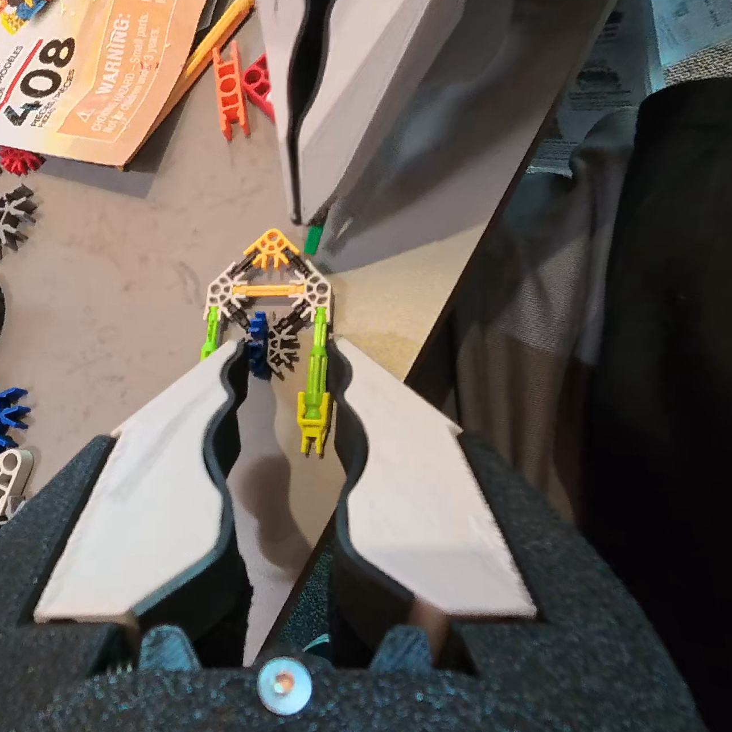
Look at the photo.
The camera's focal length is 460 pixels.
Query: Could you estimate how far point 230,635 is from the camera (centimetres)? Reply in plain English.
Result: I'd estimate 13.4 centimeters.
Query: How much is the distance from point 614,605 to point 170,370 (centimetres)? Reply in plain English.
Result: 14.1 centimeters
Query: Point 568,192 — depth (centimetres)? Reply in plain English.
Result: Its depth is about 24.0 centimeters.
Query: Point 614,605 vs point 170,370: is the first one nearer the camera? (Y/N)
Result: Y
Query: Point 234,90: less than 7 centimeters from camera? (Y/N)
Result: N
Query: How far are point 234,90 and point 230,635 from each other (centimetres)? Reply in plain English.
Result: Estimated: 19.2 centimeters.
Query: Estimate the camera's range to point 599,409. Use centimetres. Reply in plain English.
Result: The camera is 18.9 centimeters from point 599,409.
